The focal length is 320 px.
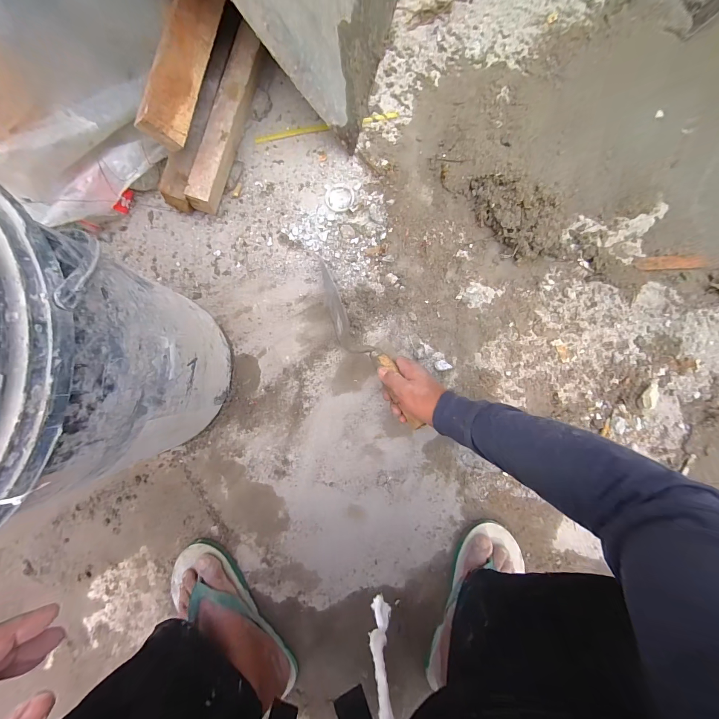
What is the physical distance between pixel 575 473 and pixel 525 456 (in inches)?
1.99

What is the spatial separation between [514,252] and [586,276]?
0.422 feet

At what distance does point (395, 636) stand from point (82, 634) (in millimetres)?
528

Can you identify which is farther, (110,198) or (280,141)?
(280,141)

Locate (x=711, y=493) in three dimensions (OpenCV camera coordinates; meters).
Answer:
(0.277, 0.106, 0.250)

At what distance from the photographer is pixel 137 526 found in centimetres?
54.8

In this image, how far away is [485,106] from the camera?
556 millimetres

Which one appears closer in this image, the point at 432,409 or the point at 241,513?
the point at 432,409

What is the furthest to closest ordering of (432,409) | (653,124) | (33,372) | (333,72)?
1. (653,124)
2. (333,72)
3. (432,409)
4. (33,372)

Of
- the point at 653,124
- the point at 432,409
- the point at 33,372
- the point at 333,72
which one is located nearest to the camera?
the point at 33,372

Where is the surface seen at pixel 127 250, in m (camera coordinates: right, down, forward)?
(-0.410, -0.193, 0.562)

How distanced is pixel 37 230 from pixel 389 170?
499mm

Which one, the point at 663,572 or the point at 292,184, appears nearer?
the point at 663,572

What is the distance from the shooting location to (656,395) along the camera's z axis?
1.692ft

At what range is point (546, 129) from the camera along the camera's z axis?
1.807 feet

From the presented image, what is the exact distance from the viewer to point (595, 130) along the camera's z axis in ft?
1.759

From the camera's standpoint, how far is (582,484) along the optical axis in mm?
293

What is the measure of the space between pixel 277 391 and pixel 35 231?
0.370m

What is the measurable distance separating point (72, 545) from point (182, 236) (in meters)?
0.566

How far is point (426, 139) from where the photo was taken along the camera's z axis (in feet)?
1.856

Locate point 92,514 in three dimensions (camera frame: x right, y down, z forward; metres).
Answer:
(-0.459, 0.266, 0.546)

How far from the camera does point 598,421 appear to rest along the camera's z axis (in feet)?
1.706

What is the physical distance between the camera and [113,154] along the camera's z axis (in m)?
0.492
